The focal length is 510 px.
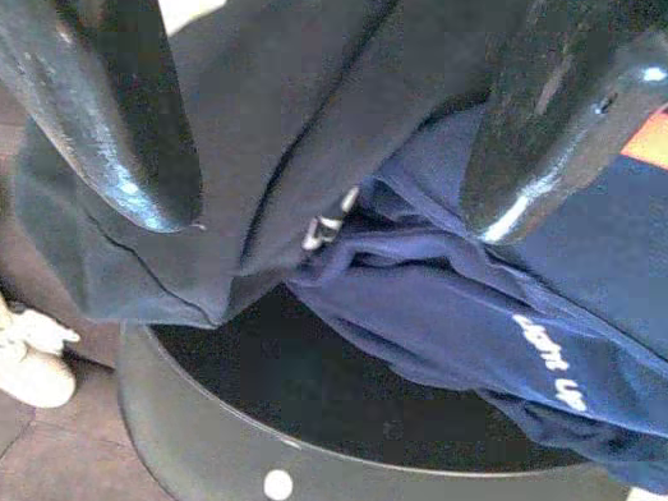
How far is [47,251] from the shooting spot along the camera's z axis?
0.18 meters

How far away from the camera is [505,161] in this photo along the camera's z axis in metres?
0.09

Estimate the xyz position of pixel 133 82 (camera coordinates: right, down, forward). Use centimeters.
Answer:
(-2.7, -2.3, 6.8)

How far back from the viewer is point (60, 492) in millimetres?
835

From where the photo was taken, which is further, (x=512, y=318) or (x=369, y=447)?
(x=369, y=447)

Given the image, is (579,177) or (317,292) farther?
(317,292)

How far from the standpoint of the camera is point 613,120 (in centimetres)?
6.5

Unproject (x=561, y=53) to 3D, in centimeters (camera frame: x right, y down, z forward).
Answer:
(3.1, -2.7, 6.9)

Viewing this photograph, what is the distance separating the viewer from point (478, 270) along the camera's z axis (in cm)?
17.5

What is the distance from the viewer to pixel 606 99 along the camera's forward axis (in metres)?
0.06

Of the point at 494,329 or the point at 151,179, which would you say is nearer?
the point at 151,179

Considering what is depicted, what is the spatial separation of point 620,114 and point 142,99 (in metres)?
0.06

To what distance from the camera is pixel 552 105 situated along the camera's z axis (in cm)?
7.1

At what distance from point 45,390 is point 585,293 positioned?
88.1cm

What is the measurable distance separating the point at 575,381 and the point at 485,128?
15.0 centimetres

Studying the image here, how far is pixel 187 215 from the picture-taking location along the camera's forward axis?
9.9cm

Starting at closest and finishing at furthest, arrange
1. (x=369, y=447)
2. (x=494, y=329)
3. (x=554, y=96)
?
(x=554, y=96) → (x=494, y=329) → (x=369, y=447)

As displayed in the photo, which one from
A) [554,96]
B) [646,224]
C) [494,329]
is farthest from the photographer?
[494,329]

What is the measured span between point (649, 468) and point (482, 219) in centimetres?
23.2

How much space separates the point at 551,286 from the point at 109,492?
0.92m

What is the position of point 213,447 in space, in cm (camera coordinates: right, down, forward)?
(-8.5, 13.9, 34.9)

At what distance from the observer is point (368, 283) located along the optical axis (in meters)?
0.23

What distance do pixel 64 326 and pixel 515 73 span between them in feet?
2.72
